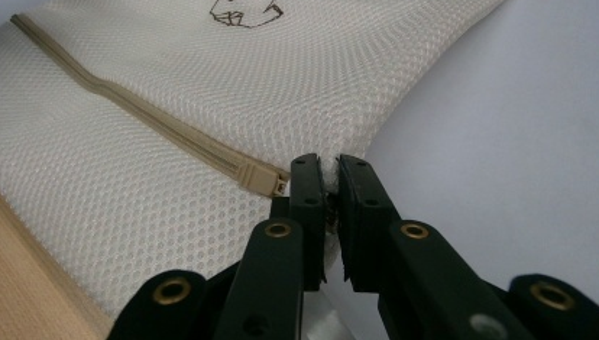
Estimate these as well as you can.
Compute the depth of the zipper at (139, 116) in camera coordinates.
Roughly 17.0 cm.
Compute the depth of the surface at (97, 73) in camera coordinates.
Roughly 19.8 cm.
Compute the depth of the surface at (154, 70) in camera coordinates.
Roughly 18.8 cm.
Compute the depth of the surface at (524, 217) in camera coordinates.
Roughly 13.4 cm.
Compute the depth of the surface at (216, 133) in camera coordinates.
Roughly 14.6 cm.
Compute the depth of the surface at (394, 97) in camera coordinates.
Roughly 13.6 cm.
